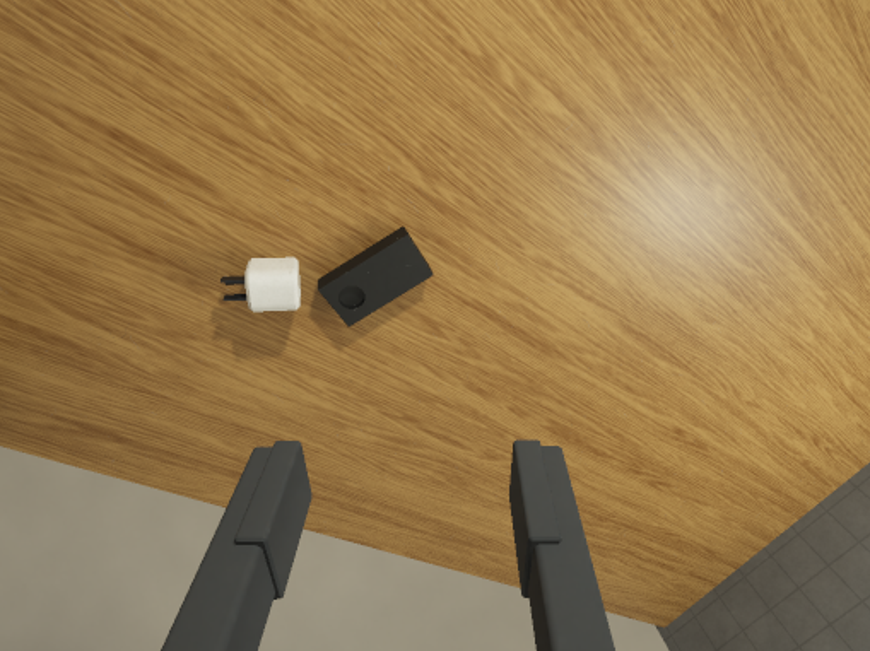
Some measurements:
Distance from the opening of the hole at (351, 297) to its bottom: 0.2 inches
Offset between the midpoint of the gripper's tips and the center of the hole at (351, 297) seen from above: 2.7 inches
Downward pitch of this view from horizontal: 57°
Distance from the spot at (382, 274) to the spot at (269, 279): 2.9 inches
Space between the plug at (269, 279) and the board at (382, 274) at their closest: 0.5 inches
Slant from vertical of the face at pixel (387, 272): 90°
